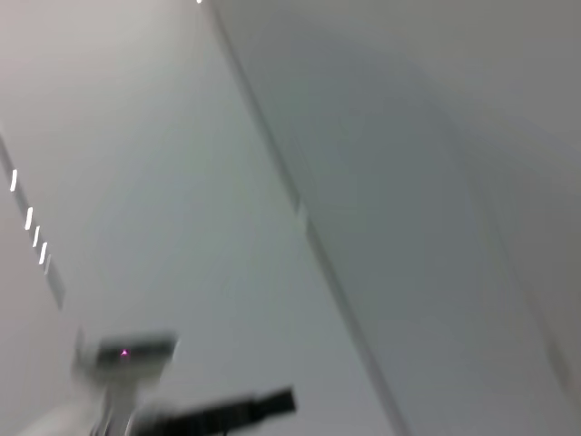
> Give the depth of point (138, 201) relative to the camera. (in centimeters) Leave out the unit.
83.9
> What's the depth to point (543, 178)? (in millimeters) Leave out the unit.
491
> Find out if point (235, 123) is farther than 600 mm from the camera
yes
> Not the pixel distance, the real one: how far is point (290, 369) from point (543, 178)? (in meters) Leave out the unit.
0.504
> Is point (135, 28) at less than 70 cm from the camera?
no
